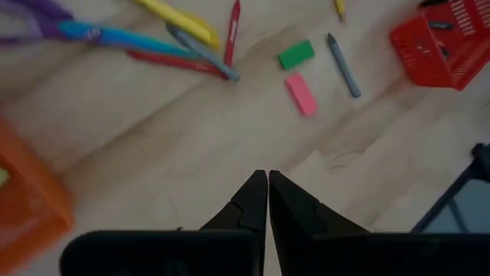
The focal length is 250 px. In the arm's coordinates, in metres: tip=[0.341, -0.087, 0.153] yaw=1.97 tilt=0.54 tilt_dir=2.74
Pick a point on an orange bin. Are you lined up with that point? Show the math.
Orange bin: at (36, 218)
Where the gripper would land: (195, 162)
Gap right in the image ≈ -0.135 m
Gap up in the image ≈ -0.044 m
Image right, in the arm's axes = (cos(yaw), sin(yaw)) = (cos(1.97), sin(1.97)) = (-0.389, 0.921)
Image up, in the arm's axes = (-sin(yaw), cos(yaw)) = (-0.921, -0.389)
Move = gap right · image right + gap up · image up = -0.135 · (-0.389, 0.921) + (-0.044) · (-0.921, -0.389) = (0.093, -0.107) m
New position = tip + move = (0.341, -0.087) + (0.093, -0.107) = (0.434, -0.194) m
Distance to move = √(0.093² + (-0.107)²) = 0.142 m
Lined up (within 0.02 m)? 0.142 ≥ 0.02, so no
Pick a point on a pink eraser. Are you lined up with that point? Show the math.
Pink eraser: at (300, 91)
Where the gripper would land: (195, 162)
Gap right in the image ≈ 0.119 m
Gap up in the image ≈ 0.080 m
Image right, in the arm's axes = (cos(yaw), sin(yaw)) = (cos(1.97), sin(1.97)) = (-0.389, 0.921)
Image up, in the arm's axes = (-sin(yaw), cos(yaw)) = (-0.921, -0.389)
Move = gap right · image right + gap up · image up = 0.119 · (-0.389, 0.921) + 0.080 · (-0.921, -0.389) = (-0.120, 0.078) m
New position = tip + move = (0.341, -0.087) + (-0.120, 0.078) = (0.221, -0.009) m
Distance to move = √((-0.120)² + 0.078²) = 0.143 m
Lined up (within 0.02 m)? 0.143 ≥ 0.02, so no
